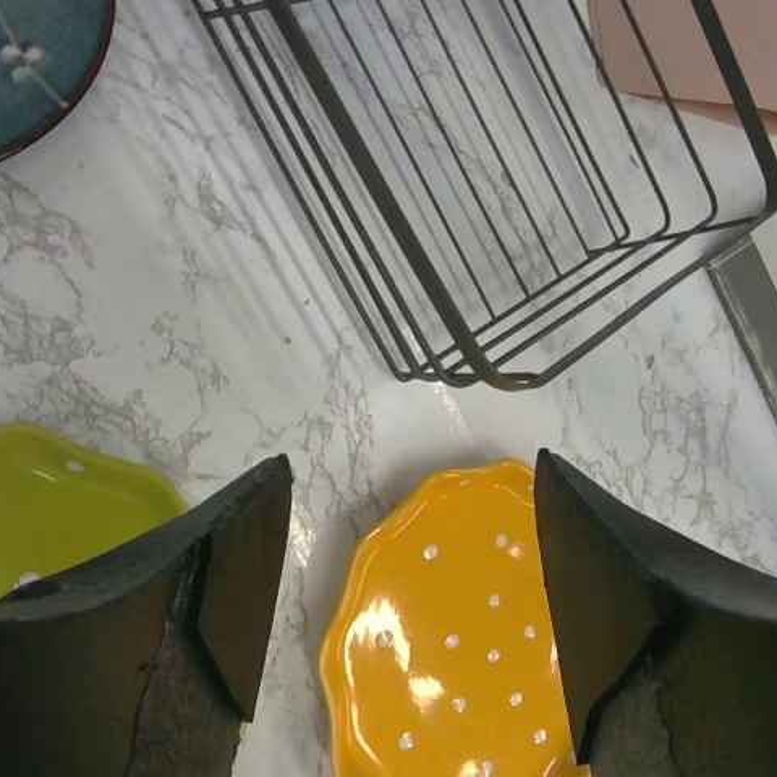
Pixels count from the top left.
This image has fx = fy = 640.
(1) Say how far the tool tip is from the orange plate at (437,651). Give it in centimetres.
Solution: 20.8 centimetres
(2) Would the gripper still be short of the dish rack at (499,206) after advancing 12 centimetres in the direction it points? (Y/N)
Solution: Y
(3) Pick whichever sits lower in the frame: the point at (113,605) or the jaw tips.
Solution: The point at (113,605)
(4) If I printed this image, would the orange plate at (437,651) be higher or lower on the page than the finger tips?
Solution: Lower
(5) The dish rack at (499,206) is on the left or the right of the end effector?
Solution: Right
